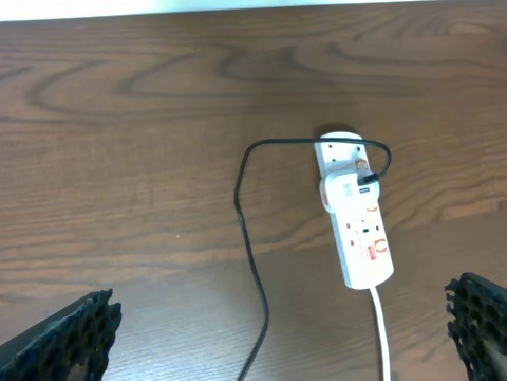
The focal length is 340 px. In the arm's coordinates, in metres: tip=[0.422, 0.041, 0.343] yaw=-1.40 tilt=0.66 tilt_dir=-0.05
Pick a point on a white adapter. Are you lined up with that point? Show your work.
White adapter: pixel (350, 200)
Where the gripper would land if it went straight down: (224, 274)
Error right in the picture ~ 0.146 m
Error up in the picture ~ 0.088 m
Picture right, in the arm's axes = (cos(yaw), sin(yaw)) = (cos(-1.40), sin(-1.40)) = (0.170, -0.985)
Picture up, in the arm's axes = (-sin(yaw), cos(yaw)) = (0.985, 0.170)
Move = error right * picture right + error up * picture up = 0.146 * (0.170, -0.985) + 0.088 * (0.985, 0.170) = (0.111, -0.129) m
New position = tip + move = (0.422, 0.041) + (0.111, -0.129) = (0.533, -0.088) m
Length of the move = sqrt(0.111**2 + (-0.129)**2) = 0.170 m
Lined up (within 0.02 m)? 0.170 >= 0.02, so no
